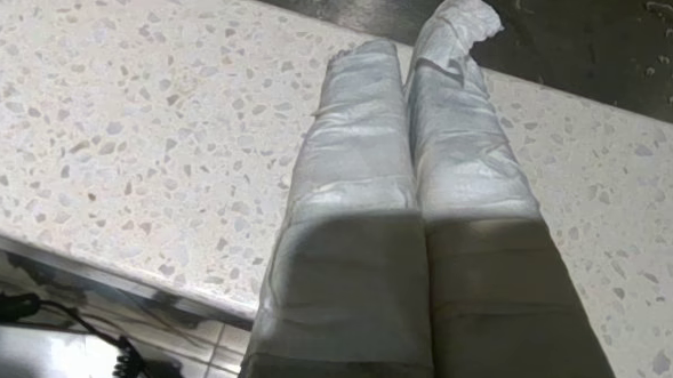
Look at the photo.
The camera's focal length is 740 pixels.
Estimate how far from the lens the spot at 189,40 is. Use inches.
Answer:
9.1 in.
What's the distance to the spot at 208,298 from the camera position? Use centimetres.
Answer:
21.0 cm.
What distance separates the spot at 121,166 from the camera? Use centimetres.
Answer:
21.9 cm.
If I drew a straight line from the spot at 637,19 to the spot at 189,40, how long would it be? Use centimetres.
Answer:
37.1 cm.
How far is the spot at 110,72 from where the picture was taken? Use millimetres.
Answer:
227 mm.
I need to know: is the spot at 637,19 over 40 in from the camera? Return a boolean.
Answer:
False
